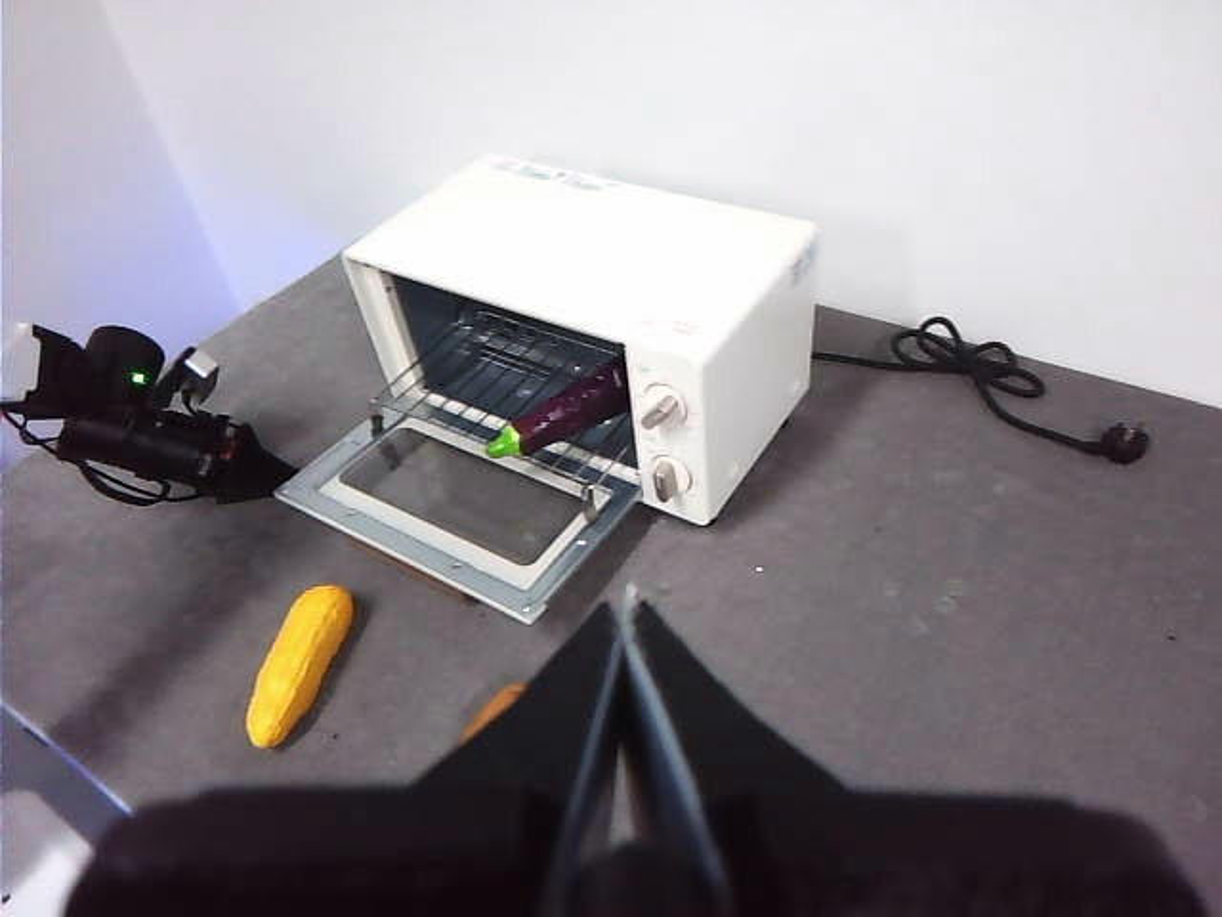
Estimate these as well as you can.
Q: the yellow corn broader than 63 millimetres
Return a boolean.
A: false
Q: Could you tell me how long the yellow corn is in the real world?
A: Somewhere around 132 millimetres.
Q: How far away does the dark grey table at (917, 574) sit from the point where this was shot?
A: The camera is 697 millimetres from the dark grey table.
